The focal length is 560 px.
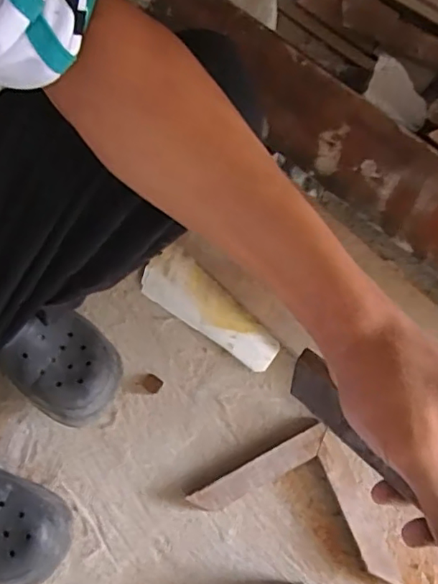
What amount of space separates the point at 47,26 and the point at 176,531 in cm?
56.4

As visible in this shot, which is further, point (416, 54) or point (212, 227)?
point (416, 54)

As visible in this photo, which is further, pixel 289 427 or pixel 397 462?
pixel 289 427

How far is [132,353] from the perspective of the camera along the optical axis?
0.715 m

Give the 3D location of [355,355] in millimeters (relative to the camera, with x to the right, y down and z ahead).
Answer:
(65, 30, 265)

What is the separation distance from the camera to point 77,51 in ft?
0.952

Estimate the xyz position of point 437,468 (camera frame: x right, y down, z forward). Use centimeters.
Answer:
(9.1, 7.4, 23.1)

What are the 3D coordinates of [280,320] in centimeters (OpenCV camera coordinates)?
(7.9, 3.6, 71.5)

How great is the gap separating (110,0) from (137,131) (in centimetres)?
7.3

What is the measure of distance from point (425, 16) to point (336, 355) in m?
0.719

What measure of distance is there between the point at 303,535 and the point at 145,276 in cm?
37.7

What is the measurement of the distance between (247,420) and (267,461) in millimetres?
59

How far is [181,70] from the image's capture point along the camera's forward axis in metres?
0.305

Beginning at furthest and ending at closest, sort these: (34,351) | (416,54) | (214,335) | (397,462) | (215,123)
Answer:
(416,54), (214,335), (34,351), (215,123), (397,462)

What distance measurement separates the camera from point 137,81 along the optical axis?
11.69 inches

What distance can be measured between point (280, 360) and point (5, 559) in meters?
0.388

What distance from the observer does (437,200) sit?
0.712 metres

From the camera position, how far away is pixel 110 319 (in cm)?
72.7

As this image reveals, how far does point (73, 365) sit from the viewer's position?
639mm

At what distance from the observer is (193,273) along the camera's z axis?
29.32 inches

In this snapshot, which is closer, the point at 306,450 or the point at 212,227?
the point at 212,227

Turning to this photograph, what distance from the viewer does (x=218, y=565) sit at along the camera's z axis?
0.642 m

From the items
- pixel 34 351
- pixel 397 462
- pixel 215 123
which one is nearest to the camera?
pixel 397 462
